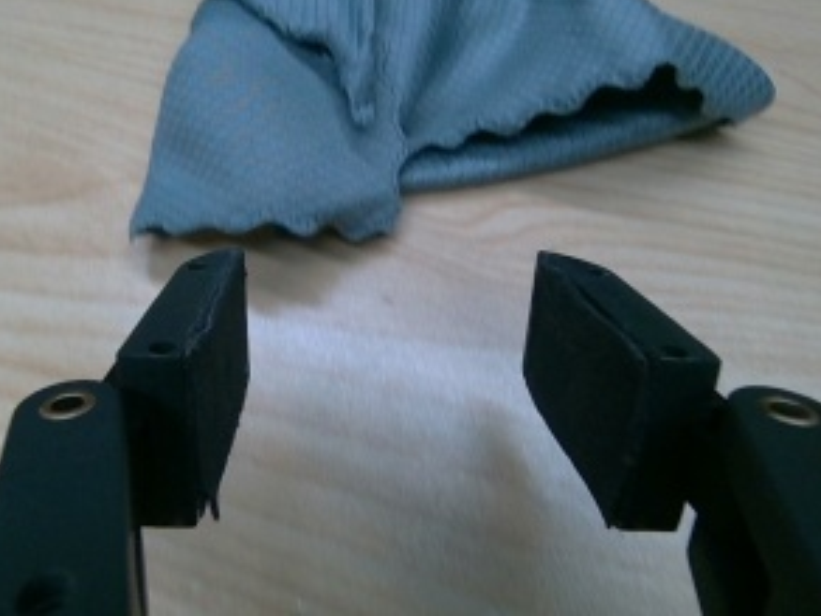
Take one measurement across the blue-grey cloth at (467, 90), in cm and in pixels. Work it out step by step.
True size ≈ 14.0 cm
Edges: (167, 90), (771, 90)
Apparent size = 771 − 167 = 604 px
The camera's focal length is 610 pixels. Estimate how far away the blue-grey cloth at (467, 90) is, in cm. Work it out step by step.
Distance from the camera = focal length × true size ÷ apparent size = 610 × 14.0 ÷ 604 = 14.1 cm
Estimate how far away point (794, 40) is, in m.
0.17
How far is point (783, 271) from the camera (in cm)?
13.3
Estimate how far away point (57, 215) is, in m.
0.15
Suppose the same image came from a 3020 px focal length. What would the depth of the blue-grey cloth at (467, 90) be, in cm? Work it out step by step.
Distance from the camera = focal length × true size ÷ apparent size = 3020 × 14.0 ÷ 604 = 70.0 cm
